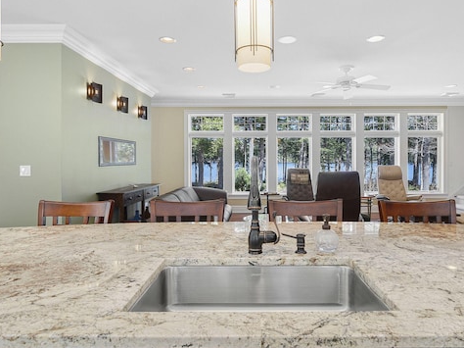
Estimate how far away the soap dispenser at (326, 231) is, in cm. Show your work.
Edge pixels: (327, 214), (327, 253)
Real size ≈ 14.8 cm
Size in the image = 253 - 214 = 39 px
Focal length ≈ 330 px
Distance = focal length * real size / size in the image = 330 * 14.8 / 39 = 125.2 cm
